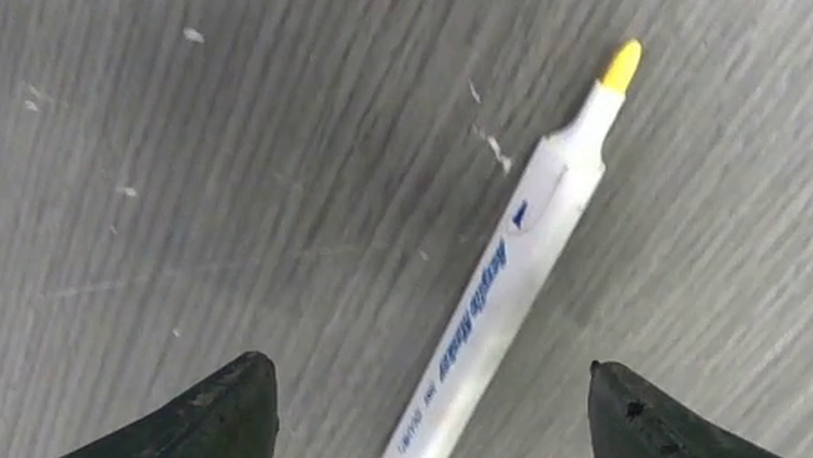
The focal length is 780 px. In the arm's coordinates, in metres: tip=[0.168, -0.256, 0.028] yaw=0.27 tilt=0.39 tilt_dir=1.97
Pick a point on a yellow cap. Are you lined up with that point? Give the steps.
Yellow cap: pixel (621, 69)
Where the gripper would land: (434, 334)
Offset right in the image ≈ 0.032 m
Offset up in the image ≈ 0.055 m
Image right, in the arm's axes = (cos(yaw), sin(yaw)) = (cos(0.27), sin(0.27)) = (0.964, 0.267)
Image up, in the arm's axes = (-sin(yaw), cos(yaw)) = (-0.267, 0.964)
Move = offset right · image right + offset up · image up = 0.032 · (0.964, 0.267) + 0.055 · (-0.267, 0.964) = (0.016, 0.062) m
Goal = tip + move = (0.168, -0.256) + (0.016, 0.062) = (0.184, -0.194) m
Distance to move = √(0.016² + 0.062²) = 0.064 m
Lined up (within 0.02 m)? 0.064 ≥ 0.02, so no
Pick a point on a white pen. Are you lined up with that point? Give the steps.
White pen: pixel (563, 174)
Where the gripper would land: (434, 334)
Offset right in the image ≈ 0.023 m
Offset up in the image ≈ 0.038 m
Image right, in the arm's axes = (cos(yaw), sin(yaw)) = (cos(0.27), sin(0.27)) = (0.964, 0.267)
Image up, in the arm's axes = (-sin(yaw), cos(yaw)) = (-0.267, 0.964)
Move = offset right · image right + offset up · image up = 0.023 · (0.964, 0.267) + 0.038 · (-0.267, 0.964) = (0.012, 0.043) m
Goal = tip + move = (0.168, -0.256) + (0.012, 0.043) = (0.180, -0.213) m
Distance to move = √(0.012² + 0.043²) = 0.045 m
Lined up (within 0.02 m)? 0.045 ≥ 0.02, so no
